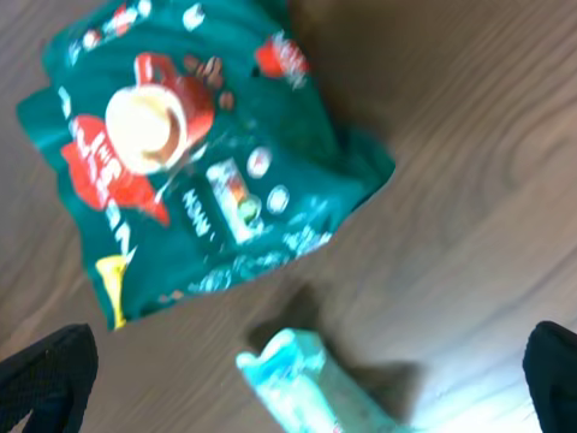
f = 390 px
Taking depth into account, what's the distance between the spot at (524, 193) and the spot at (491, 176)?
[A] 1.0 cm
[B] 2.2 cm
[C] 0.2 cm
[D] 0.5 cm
[B] 2.2 cm
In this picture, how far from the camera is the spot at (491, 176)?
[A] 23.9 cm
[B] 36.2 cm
[A] 23.9 cm
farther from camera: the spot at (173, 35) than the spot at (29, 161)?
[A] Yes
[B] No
[B] No
